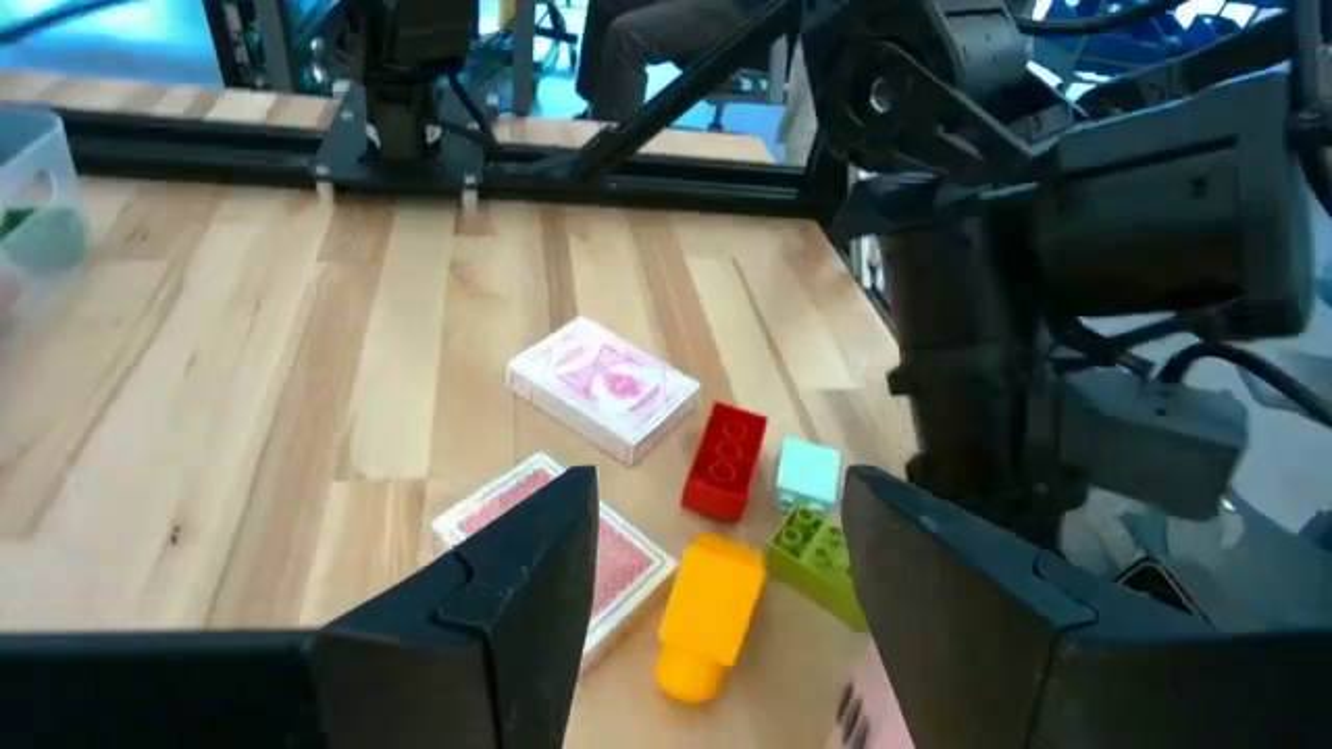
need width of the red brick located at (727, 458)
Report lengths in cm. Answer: 3.2 centimeters wide.
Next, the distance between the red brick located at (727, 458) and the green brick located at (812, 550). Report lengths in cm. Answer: Around 6.4 centimeters, point to point.
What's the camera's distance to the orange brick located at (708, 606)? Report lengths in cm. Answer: 26.0 centimeters from the camera.
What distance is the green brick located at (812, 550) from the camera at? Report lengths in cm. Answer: Roughly 31.6 centimeters.
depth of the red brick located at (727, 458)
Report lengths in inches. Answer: 13.8 inches from the camera.
